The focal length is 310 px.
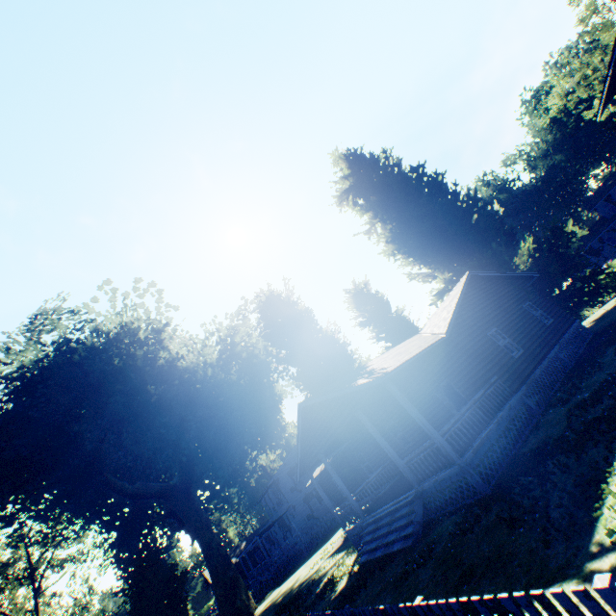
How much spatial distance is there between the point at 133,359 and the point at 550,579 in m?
24.3

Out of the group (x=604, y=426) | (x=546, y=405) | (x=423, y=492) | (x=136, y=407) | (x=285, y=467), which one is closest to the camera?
(x=604, y=426)

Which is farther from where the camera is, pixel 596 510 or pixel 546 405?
pixel 546 405

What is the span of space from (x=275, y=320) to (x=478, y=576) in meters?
24.4

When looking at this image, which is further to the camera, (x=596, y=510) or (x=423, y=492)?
(x=423, y=492)

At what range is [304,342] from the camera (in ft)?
85.6

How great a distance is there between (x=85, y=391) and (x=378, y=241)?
25059 mm

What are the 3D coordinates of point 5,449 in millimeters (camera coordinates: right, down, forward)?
(-21960, 10229, 22344)

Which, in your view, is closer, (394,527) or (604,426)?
(604,426)

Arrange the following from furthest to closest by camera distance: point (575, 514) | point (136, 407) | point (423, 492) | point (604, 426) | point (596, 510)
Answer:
point (136, 407) → point (423, 492) → point (604, 426) → point (575, 514) → point (596, 510)

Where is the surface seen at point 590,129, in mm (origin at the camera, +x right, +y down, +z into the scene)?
(58098, -36720, 63344)

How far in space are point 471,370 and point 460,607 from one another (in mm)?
12013

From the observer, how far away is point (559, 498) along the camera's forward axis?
6.24 m

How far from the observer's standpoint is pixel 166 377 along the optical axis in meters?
24.4

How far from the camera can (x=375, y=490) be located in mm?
21609

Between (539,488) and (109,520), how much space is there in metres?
32.5

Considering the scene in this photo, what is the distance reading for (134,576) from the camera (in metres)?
18.4

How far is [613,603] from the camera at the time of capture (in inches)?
82.5

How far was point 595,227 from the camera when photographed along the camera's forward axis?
173 feet

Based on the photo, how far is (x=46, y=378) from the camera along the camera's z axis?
24391 mm

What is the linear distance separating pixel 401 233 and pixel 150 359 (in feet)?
74.1

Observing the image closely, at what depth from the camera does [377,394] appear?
1316 cm

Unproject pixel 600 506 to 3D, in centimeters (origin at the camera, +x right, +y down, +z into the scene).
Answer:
(491, 334, 518)
